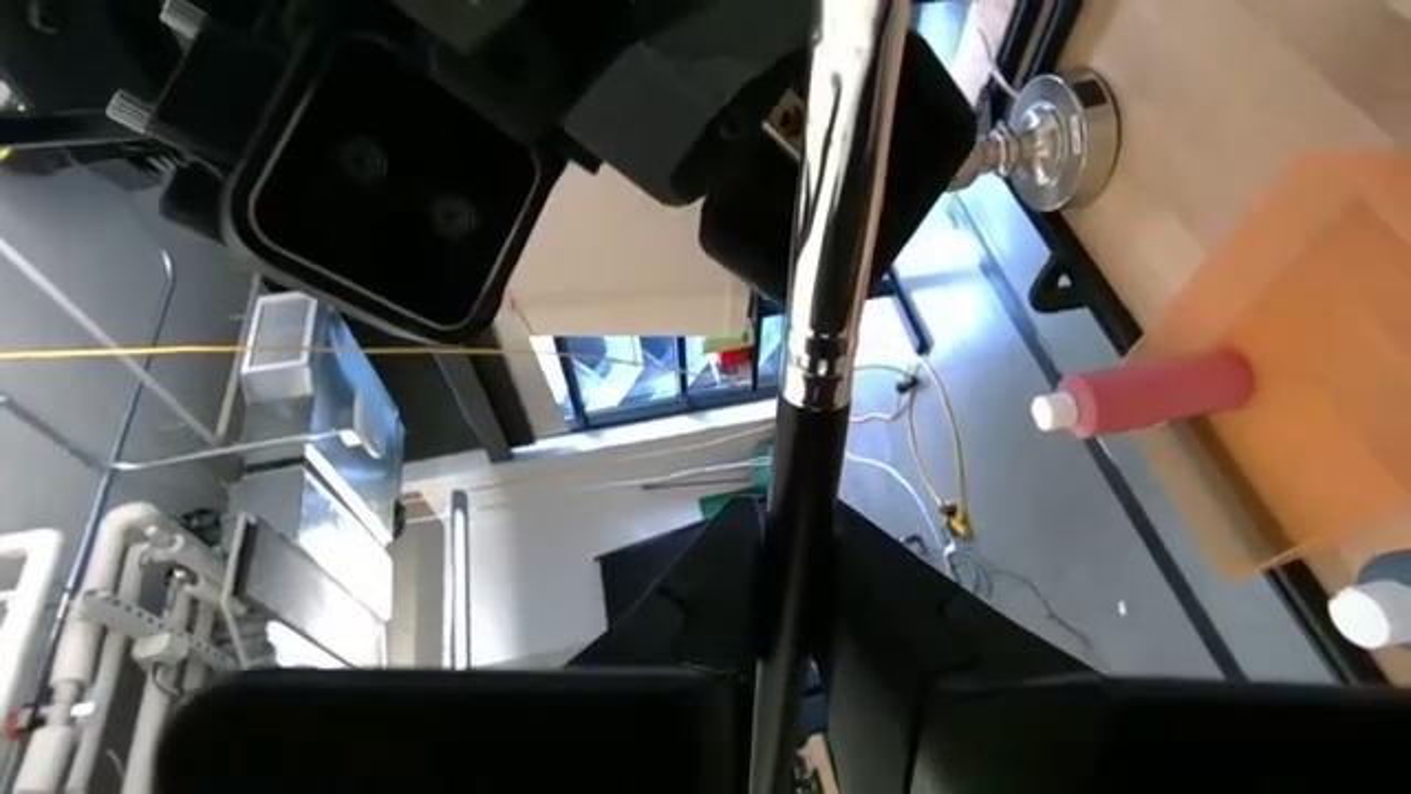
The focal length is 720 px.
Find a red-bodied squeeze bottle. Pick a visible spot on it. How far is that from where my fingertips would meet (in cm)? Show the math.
Where the fingertips would meet: pixel (778, 529), depth ≈ 11.0 cm
Red-bodied squeeze bottle: pixel (1125, 398), depth ≈ 52.8 cm
Ahead = object depth - fingertip depth = 52.8 - 11.0 = 41.8 cm
Right of the fingertips ≈ 29.7 cm
Down from the fingertips ≈ -2.4 cm
Straight-line distance = sqrt(ahead^2 + right^2 + down^2) = sqrt(41.8^2 + 29.7^2 + (-2.4)^2) = 51.3 cm
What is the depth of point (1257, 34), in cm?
49.1
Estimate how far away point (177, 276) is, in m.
3.00
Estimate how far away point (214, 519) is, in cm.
271.7
